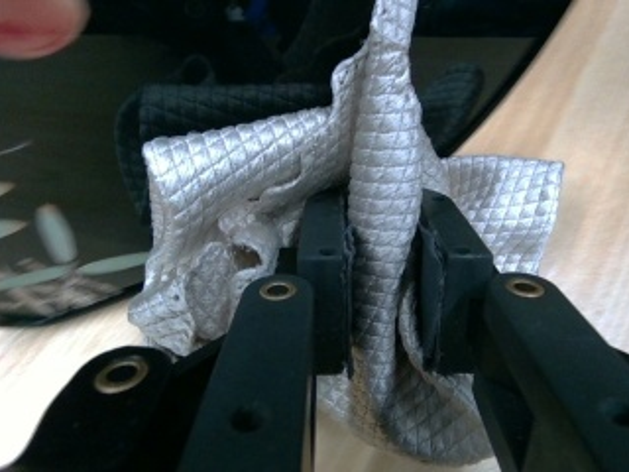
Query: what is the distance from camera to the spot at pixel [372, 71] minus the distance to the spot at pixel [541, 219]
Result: I'd say -27 mm.
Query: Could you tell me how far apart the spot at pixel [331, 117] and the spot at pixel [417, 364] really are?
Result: approx 49 mm
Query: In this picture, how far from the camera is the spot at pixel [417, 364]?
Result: Maybe 81 mm.
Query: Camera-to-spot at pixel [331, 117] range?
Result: Approximately 74 mm.
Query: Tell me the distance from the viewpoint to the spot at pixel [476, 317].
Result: The spot at pixel [476, 317] sits about 71 mm away.
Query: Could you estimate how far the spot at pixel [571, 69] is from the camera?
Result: Estimated at 135 mm.
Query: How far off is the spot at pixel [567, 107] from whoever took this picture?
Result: Looks like 130 mm.
